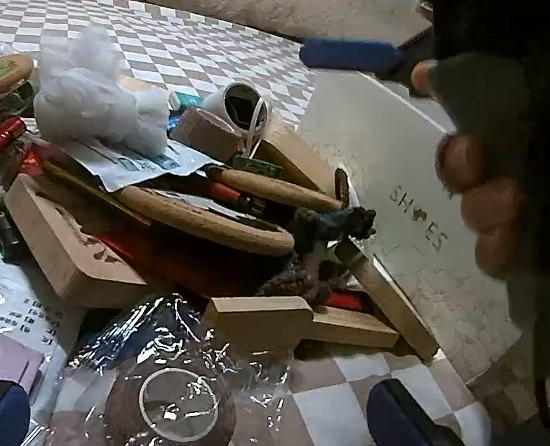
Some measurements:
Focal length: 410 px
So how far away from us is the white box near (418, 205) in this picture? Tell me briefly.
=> About 29.7 cm.
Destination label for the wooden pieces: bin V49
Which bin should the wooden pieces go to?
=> Bin V49
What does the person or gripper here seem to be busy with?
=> Apparently sorting through a pile of clutter
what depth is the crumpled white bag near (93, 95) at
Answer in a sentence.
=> It's roughly 16.0 cm from the lens.
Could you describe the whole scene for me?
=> A jumbled pile of wooden pieces, plastic wrapping, papers and other odds and ends sits on a checkered surface. A pale box-like object with the word SHOES written on it stands to the right. A hand is partly visible at the right edge, next to something dark with a blue tip.
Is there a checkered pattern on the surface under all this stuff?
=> Yes, it is checkered.
